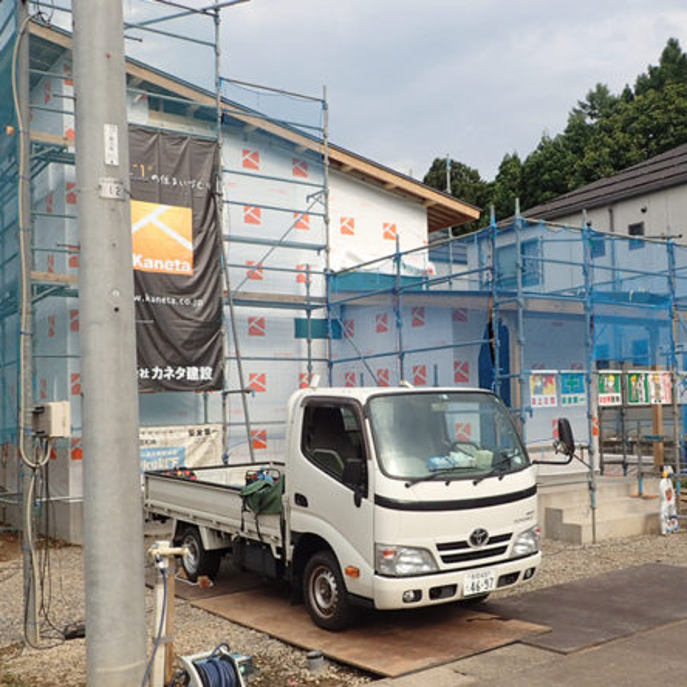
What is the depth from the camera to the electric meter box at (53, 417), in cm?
573.8
